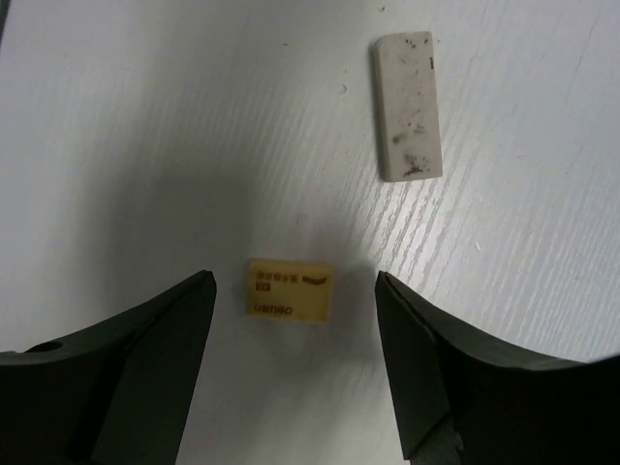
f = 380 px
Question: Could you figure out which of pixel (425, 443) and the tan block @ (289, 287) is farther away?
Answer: tan block @ (289, 287)

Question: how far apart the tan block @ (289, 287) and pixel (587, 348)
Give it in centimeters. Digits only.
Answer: 13.3

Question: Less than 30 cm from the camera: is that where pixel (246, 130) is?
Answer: yes

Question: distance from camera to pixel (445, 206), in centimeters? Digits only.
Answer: 15.5

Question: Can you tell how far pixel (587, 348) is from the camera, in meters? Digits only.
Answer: 0.163

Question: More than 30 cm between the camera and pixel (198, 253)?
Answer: no

